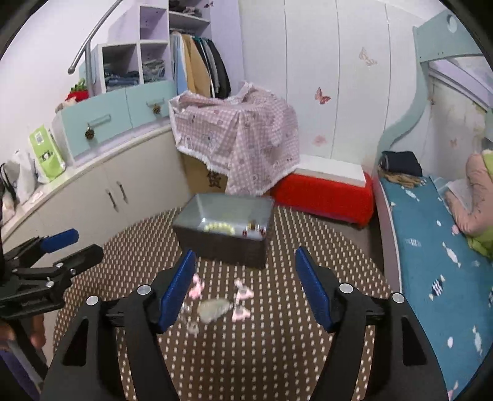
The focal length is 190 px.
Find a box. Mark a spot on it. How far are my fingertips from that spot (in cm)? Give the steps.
Where the fingertips would meet: at (244, 258), depth: about 12.9 cm
Box: at (230, 220), depth: about 35.9 cm
Forward = object depth - fingertip depth = 35.9 - 12.9 = 23.0 cm
Right of the fingertips: about -2.4 cm
Down from the fingertips: about -0.9 cm
Total distance = sqrt(forward^2 + right^2 + down^2) = sqrt(23.0^2 + (-2.4)^2 + (-0.9)^2) = 23.1 cm
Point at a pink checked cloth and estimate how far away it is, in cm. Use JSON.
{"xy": [243, 135], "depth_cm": 83.0}
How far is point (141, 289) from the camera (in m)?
0.072
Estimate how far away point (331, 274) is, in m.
0.085
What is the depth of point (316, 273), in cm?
8.7
